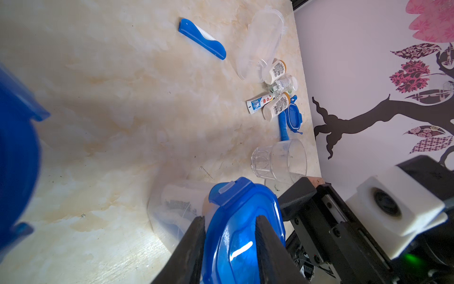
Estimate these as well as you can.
Prompt: Do I correct left or right to get aligned with the toothpaste tube at (260, 103)?
Response: Right, judging by the image.

Prompt: Distance from the jaw tips to the toothpaste tube at (260, 103) along the approach axis?
Response: About 31.3 centimetres along the axis.

